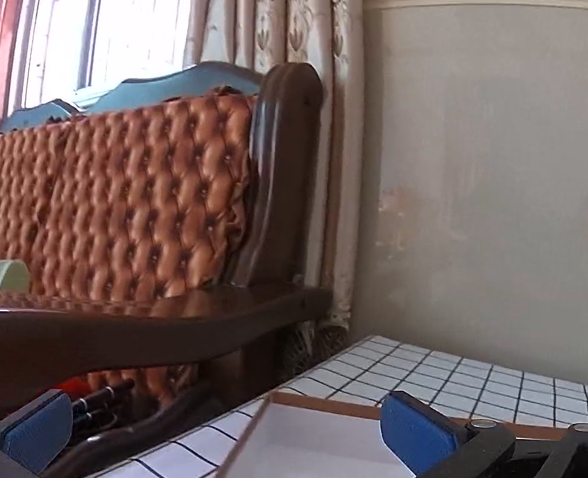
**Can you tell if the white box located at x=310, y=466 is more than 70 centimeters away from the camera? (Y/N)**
N.

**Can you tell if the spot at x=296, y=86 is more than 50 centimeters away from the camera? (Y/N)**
Y.

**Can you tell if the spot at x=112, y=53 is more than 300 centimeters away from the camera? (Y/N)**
N.

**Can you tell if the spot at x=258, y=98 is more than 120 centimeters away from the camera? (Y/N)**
N.

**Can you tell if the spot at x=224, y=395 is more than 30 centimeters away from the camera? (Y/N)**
Y.

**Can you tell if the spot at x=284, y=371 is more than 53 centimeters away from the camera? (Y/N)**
Y.

